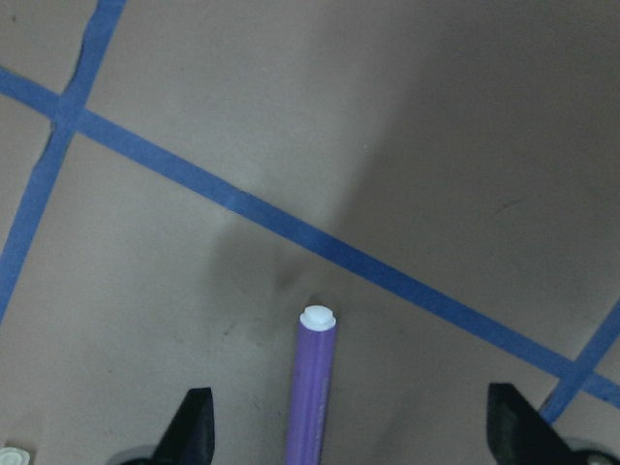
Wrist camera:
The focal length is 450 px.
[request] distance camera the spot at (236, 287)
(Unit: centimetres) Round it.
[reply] Approx. 19 centimetres.
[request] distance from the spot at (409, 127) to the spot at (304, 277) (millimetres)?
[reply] Approx. 74 millimetres.
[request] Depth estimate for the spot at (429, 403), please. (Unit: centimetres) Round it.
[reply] Approx. 20 centimetres.
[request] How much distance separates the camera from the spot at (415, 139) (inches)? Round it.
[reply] Approx. 7 inches.
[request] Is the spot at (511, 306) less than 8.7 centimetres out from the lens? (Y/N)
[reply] N.
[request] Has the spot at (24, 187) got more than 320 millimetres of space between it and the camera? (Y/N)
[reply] N.
